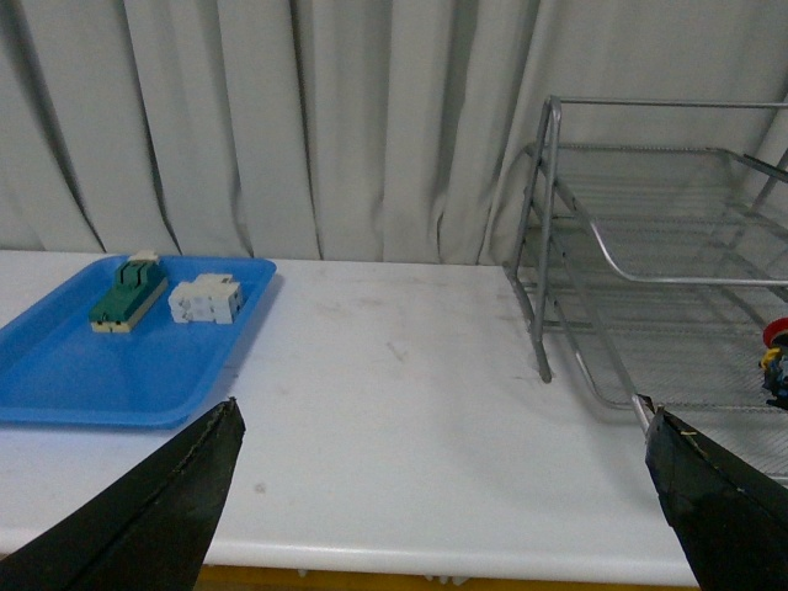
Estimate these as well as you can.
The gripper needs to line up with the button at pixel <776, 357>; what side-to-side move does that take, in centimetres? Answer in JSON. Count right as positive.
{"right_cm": 28.2}
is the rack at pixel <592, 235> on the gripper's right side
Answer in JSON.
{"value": true}
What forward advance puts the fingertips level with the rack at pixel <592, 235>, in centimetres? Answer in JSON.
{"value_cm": 30.6}
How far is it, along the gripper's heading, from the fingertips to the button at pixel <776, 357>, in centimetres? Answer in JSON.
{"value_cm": 22.1}
